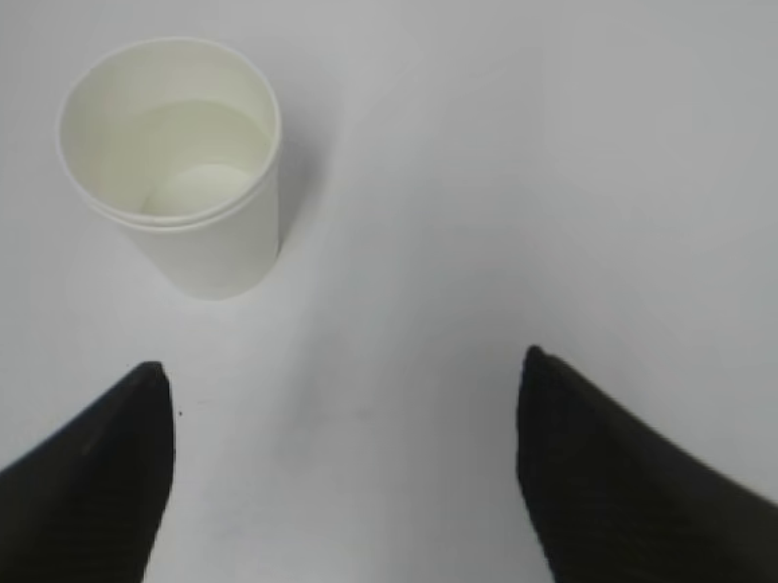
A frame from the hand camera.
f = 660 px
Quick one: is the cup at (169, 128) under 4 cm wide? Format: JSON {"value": false}
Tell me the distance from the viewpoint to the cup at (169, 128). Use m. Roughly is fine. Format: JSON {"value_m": 0.27}
